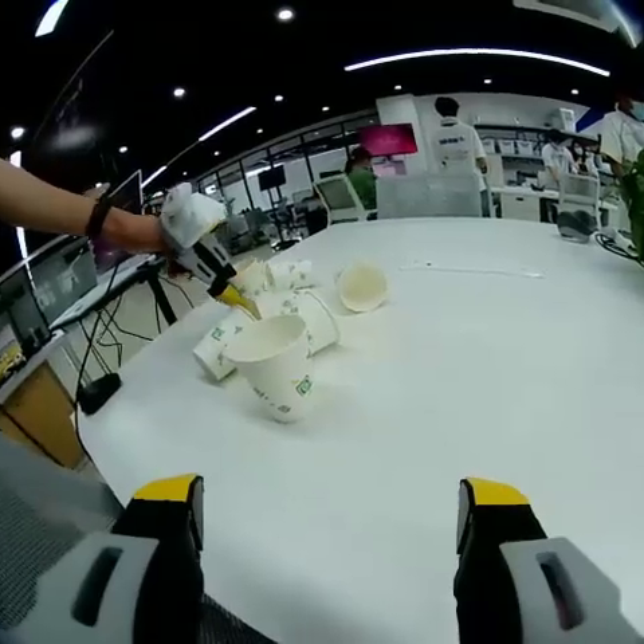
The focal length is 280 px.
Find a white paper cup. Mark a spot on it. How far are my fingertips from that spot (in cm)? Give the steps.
Where the fingertips would meet: at (351, 460), depth ≈ 12.8 cm
White paper cup: at (275, 354), depth ≈ 21.7 cm
Forward = object depth − fingertip depth = 21.7 − 12.8 = 8.9 cm
Right of the fingertips ≈ -5.2 cm
Down from the fingertips ≈ -4.8 cm
Total distance = √(forward² + right² + down²) = √(8.9² + (-5.2)² + (-4.8)²) = 11.4 cm
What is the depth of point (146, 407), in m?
0.34
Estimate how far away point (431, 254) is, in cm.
60.4
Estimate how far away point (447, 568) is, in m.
0.12
